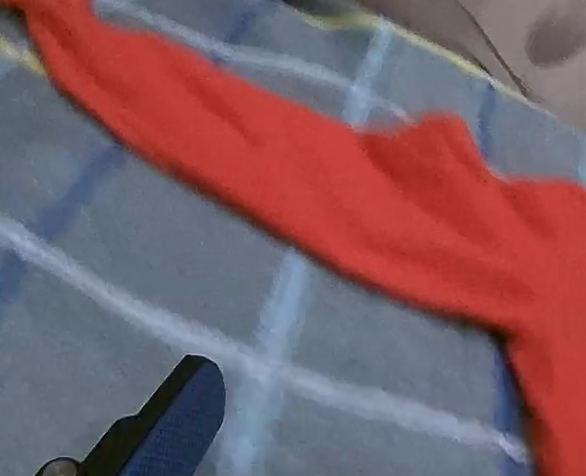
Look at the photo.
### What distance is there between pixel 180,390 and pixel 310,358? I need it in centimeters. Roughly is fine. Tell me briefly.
Just about 11 cm.

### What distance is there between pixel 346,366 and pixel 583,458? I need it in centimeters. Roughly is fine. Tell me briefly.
Just about 11 cm.

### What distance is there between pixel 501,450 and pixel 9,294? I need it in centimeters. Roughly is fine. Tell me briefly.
Just about 20 cm.

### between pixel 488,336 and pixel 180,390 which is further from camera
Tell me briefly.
Pixel 488,336, by depth.

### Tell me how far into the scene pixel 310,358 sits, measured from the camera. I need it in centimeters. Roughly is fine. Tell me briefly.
20 cm, roughly.

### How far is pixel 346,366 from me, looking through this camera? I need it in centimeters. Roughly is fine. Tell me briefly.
20 cm or so.

